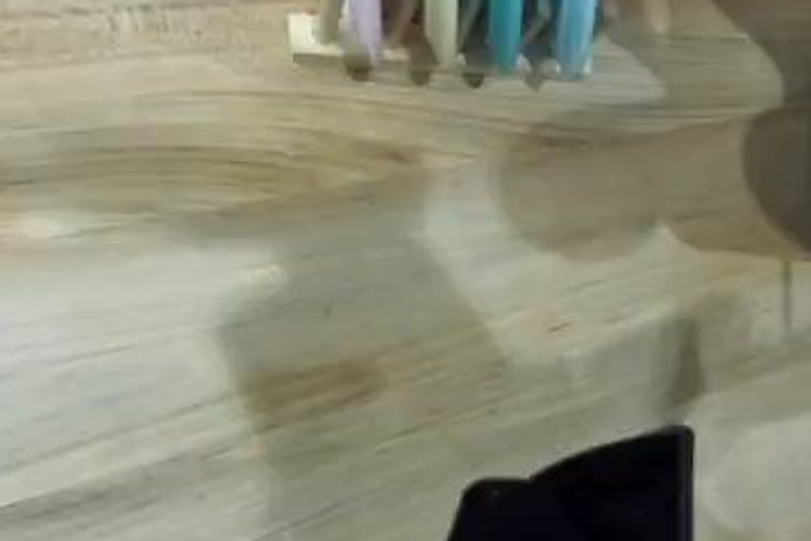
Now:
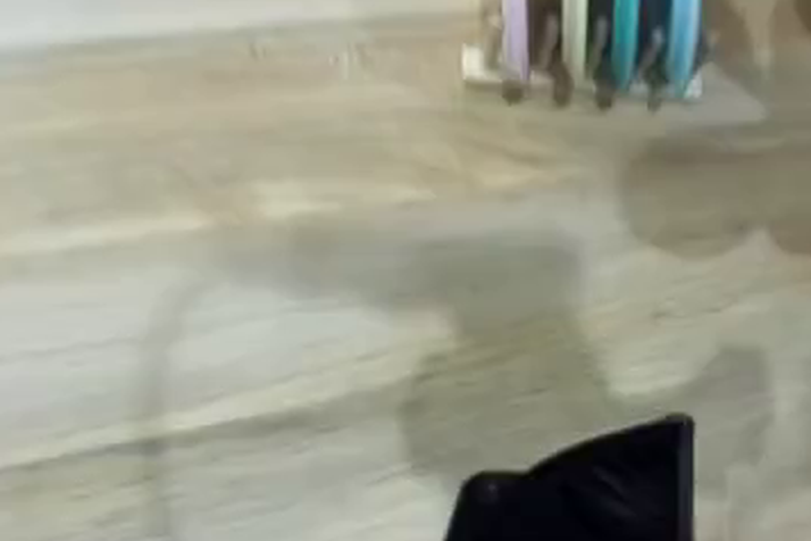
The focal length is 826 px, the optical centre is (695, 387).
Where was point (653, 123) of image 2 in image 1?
[533, 104]
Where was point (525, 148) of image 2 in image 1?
[378, 136]
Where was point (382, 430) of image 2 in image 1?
[214, 498]
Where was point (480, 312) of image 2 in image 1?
[334, 342]
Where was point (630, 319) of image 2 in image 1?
[520, 337]
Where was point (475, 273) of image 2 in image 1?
[325, 294]
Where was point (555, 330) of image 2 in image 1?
[430, 357]
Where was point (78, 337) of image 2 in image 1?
out of view
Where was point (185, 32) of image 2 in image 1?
out of view
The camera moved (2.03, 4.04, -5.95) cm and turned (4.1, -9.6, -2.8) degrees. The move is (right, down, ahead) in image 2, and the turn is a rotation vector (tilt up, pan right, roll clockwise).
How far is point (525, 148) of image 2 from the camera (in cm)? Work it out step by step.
Match in image 1: (378, 136)
Lens distortion: small
With the camera's turn undone = (378, 136) rotated by (-4.1, 9.6, 2.8) degrees = (543, 198)
Shift in y = 198 - 148 = 50 px
Pixels from centre = 198 - 387 = -189 px
Depth = (focal length * move down - pixels from centre * move ahead) / shift = (826 * 4.04 - (-189) * (-5.95)) / 50 = (3337.04 - 1124.55) / 50 = 2212.49 / 50 = 44.2 cm
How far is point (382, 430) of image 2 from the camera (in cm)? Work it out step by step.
Match in image 1: (214, 498)
Lens distortion: small
With the camera's turn undone = (214, 498) rotated by (-4.1, 9.6, 2.8) degrees = (375, 529)
Shift in y = 529 - 430 = 99 px
Pixels from centre = 529 - 387 = 142 px
Depth = (focal length * move down - pixels from centre * move ahead) / shift = (826 * 4.04 - 142 * (-5.95)) / 99 = (3337.04 - (-844.9)) / 99 = 4181.94 / 99 = 42.2 cm
